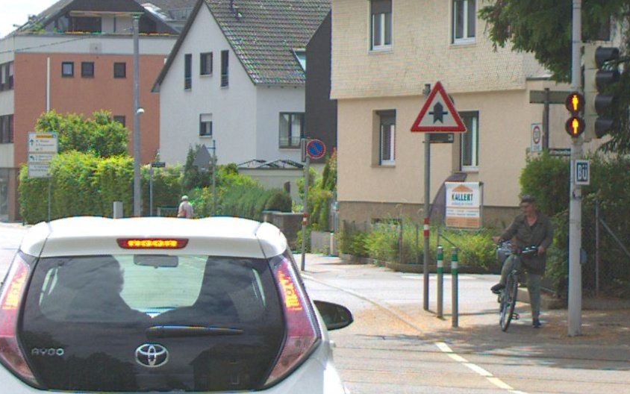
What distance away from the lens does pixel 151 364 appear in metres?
10.2

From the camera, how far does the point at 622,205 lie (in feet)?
113

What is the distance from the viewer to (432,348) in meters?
29.6

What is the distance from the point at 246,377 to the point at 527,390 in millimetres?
13970

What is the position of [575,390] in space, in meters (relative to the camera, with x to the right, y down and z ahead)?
(2.47, 1.82, 24.26)

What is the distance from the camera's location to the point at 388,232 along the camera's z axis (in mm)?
59648

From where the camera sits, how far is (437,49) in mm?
60597

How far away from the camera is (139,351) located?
399 inches

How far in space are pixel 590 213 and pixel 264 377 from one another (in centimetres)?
2493

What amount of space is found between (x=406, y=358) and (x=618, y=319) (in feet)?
19.5

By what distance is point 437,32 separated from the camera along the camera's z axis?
60.4m

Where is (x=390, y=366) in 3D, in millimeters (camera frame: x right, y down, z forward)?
(774, 1743, 26507)

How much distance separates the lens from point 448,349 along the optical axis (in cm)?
2958

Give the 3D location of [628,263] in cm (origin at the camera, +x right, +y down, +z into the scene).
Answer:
(440, 92, 3600)

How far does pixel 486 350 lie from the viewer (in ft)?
96.1
